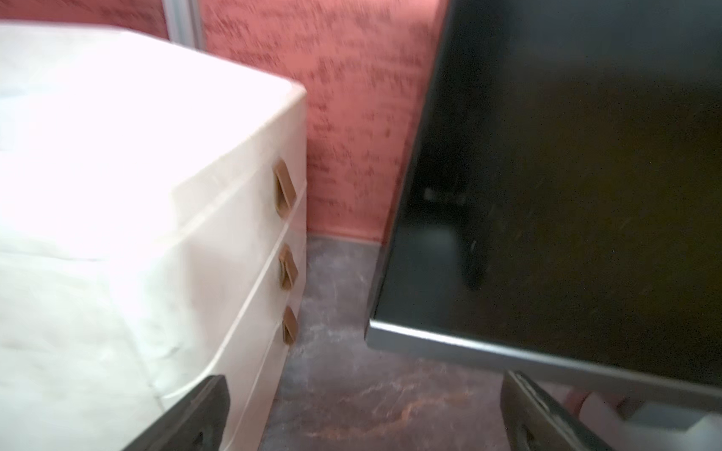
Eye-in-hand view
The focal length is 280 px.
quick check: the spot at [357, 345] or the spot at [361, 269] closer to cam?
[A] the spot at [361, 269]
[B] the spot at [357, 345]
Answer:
[B]
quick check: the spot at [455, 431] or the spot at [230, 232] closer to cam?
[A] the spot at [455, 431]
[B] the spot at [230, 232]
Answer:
[B]
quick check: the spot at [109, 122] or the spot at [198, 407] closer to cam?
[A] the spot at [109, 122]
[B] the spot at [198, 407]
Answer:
[B]
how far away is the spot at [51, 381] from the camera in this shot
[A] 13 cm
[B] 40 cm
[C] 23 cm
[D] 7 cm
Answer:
[A]
